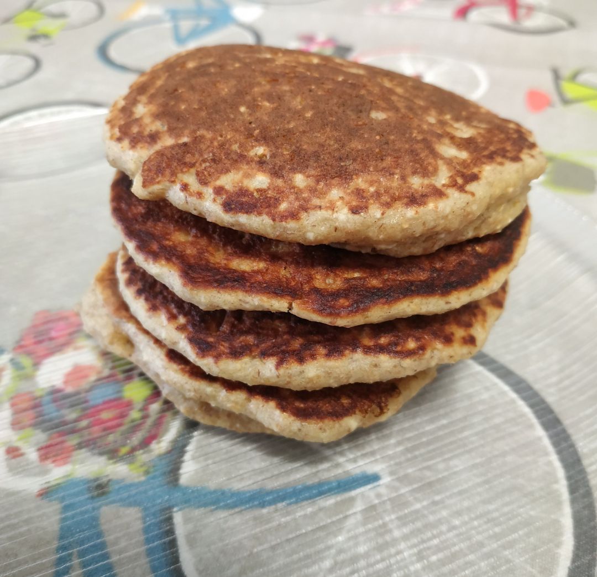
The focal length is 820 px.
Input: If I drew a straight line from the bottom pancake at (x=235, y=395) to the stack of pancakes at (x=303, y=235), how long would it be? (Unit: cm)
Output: About 4.4 centimeters.
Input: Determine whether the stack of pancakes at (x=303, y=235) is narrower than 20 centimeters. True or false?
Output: True.
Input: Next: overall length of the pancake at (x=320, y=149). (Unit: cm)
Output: About 10.2 centimeters.
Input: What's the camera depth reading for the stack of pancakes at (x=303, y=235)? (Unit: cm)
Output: About 18.3 centimeters.
